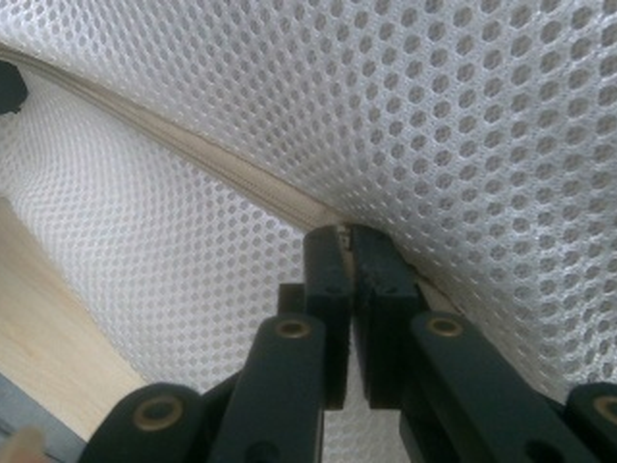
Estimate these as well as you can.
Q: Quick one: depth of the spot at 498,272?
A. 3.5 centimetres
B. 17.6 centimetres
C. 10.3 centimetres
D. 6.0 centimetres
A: C
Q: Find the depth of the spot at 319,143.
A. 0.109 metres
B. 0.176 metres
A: A
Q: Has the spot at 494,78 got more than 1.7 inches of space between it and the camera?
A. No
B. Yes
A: B
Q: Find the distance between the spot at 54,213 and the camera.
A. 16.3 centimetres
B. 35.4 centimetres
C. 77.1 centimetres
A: A
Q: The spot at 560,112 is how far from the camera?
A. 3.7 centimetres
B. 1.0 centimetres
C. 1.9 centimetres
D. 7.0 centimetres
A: D
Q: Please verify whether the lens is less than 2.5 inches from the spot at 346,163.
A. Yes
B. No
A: B
